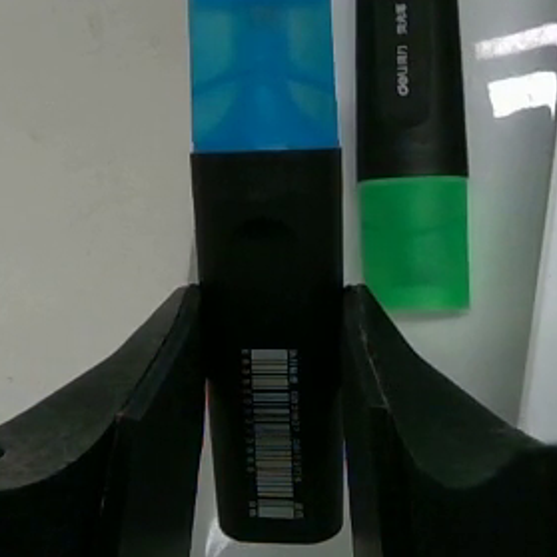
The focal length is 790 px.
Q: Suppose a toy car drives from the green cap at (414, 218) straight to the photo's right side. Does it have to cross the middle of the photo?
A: no
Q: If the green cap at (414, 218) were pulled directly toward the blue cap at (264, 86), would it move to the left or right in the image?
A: left
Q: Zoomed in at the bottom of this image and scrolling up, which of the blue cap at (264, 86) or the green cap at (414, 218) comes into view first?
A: the green cap
